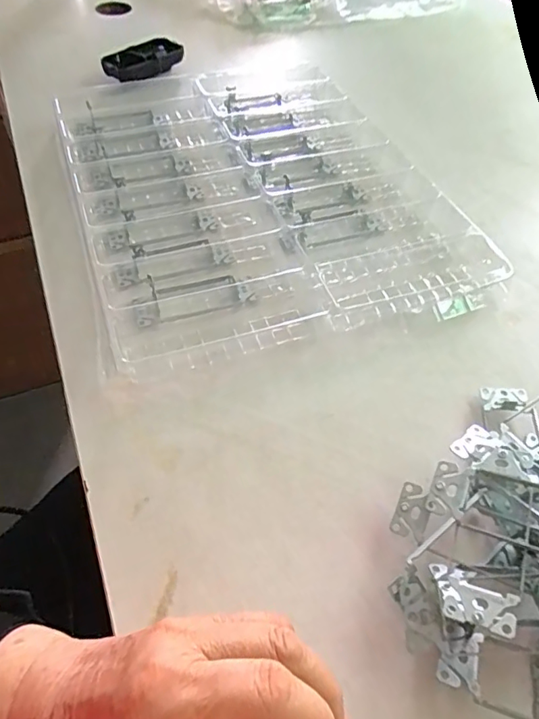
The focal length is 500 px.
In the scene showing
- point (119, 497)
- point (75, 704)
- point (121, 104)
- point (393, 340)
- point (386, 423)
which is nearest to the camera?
point (75, 704)

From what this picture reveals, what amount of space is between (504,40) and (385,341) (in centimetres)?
65.6

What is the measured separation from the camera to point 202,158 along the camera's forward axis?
535 mm

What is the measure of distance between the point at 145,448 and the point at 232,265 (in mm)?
191

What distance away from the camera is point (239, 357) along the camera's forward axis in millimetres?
387

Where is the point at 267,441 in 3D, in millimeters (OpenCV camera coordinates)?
(-2, 57, 347)

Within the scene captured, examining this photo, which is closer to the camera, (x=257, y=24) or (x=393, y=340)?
(x=393, y=340)

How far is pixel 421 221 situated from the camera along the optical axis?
1.620 ft

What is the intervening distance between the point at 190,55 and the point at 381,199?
1.202 feet

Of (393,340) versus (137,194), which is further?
(137,194)

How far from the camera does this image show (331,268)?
444mm

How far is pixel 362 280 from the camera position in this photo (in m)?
0.446

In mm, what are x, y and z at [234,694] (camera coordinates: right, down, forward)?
(-13, 129, 192)

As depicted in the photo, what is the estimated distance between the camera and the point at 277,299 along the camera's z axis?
43.1cm

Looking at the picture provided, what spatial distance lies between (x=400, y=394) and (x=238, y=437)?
12.8cm

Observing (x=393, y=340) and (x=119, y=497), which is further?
(x=393, y=340)

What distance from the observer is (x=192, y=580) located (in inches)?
11.42

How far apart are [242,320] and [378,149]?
10.41 inches

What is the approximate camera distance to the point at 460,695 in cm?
25.8

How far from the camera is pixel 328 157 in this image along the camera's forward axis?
54.4 cm

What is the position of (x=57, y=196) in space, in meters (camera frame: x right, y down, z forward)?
(-0.223, -0.170, 0.520)

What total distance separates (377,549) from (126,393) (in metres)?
0.205

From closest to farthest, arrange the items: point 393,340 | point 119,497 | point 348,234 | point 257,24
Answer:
point 119,497 → point 393,340 → point 348,234 → point 257,24
